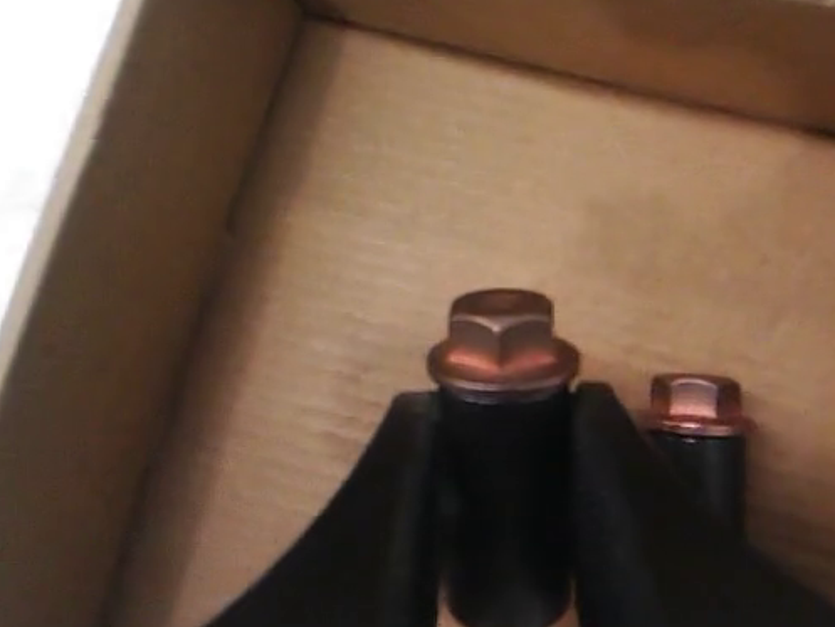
The copper bolt near column 699, row 405 is roughly 1.1 cm across.
Relative to the camera, the copper bolt near column 699, row 405 sits at a depth of 15.3 cm.
distance from the copper bolt near column 699, row 405 to the cardboard box near column 367, row 108 is roughly 9.4 cm
